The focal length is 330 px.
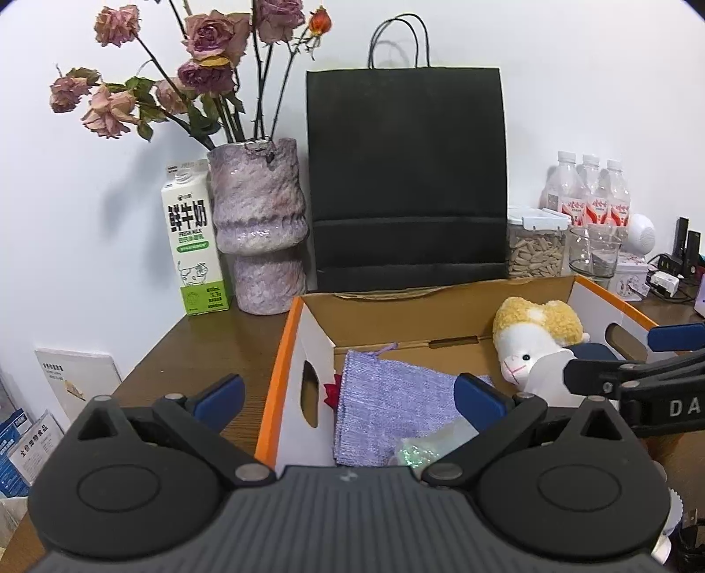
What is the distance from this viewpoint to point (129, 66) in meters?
0.412

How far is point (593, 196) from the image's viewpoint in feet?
1.414

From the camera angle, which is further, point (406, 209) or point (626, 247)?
point (626, 247)

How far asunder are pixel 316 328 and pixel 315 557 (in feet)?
0.944

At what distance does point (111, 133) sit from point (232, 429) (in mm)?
347

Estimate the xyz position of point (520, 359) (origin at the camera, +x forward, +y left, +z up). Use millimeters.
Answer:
(245, -142, -53)

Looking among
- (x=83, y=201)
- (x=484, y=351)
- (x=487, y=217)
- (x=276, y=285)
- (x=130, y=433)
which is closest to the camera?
(x=130, y=433)

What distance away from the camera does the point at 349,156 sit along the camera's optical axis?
0.382 metres

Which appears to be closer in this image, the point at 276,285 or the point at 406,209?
the point at 406,209

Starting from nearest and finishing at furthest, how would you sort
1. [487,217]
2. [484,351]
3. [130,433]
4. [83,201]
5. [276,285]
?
[130,433]
[484,351]
[487,217]
[276,285]
[83,201]

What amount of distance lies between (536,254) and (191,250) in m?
0.502

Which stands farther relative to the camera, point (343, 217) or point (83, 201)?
point (83, 201)

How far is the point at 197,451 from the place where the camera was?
64 millimetres

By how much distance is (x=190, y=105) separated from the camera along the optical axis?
34.3 cm

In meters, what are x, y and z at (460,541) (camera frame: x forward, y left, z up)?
(0.039, -0.018, -0.039)

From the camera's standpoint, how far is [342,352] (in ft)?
1.148

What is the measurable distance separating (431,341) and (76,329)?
2.835ft

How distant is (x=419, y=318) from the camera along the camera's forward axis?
343mm

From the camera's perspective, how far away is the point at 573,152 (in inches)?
17.61

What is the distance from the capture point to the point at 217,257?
46.0 cm

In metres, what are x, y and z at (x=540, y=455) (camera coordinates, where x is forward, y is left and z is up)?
(0.058, -0.042, -0.035)

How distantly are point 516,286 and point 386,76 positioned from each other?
0.299m

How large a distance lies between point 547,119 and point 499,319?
0.399 metres
